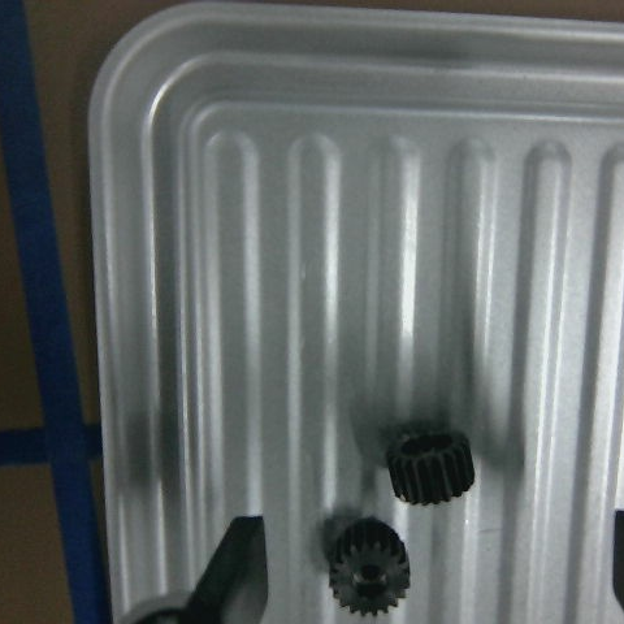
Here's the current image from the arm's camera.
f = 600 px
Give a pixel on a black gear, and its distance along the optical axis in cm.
(427,466), 15.4cm
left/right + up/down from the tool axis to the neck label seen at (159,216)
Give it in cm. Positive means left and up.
neck label not visible
